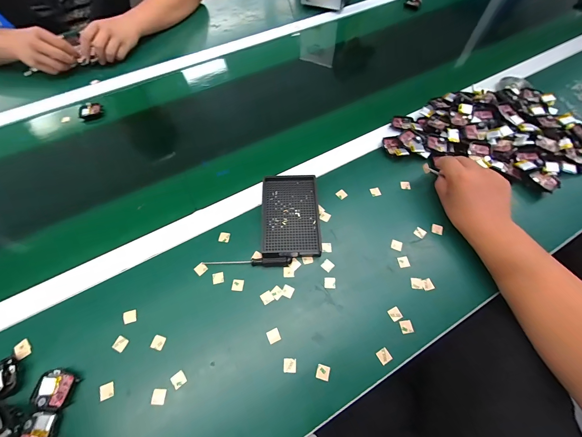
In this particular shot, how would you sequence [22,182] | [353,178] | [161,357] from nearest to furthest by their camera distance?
[161,357]
[353,178]
[22,182]

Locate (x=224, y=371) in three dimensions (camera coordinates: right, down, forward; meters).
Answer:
(-0.083, 0.192, 0.315)

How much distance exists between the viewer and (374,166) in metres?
0.456

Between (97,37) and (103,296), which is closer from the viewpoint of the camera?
(103,296)

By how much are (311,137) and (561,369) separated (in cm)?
55.6

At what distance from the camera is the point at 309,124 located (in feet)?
1.948

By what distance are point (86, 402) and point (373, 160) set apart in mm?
536

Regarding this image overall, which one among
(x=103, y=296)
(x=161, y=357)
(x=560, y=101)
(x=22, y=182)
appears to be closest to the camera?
(x=161, y=357)

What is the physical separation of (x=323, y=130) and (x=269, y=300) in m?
0.409

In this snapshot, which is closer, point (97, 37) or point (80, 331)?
point (80, 331)

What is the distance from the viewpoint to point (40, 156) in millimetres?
816

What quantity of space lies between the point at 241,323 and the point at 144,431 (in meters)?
0.153

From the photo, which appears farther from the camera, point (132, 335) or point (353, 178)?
point (353, 178)

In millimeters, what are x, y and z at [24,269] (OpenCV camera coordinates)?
(-862, 165, 815)

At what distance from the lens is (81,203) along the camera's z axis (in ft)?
3.086

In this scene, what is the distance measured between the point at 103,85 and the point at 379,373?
79.2 centimetres

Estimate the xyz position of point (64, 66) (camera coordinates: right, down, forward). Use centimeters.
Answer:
(-52.7, -35.2, 58.4)

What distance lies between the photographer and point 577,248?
1.947 ft

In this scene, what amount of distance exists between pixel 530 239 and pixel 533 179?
162 mm

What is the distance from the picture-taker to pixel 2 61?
1.943 feet

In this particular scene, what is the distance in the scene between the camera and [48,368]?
315 millimetres

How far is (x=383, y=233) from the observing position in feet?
1.322

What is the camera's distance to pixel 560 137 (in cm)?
45.4
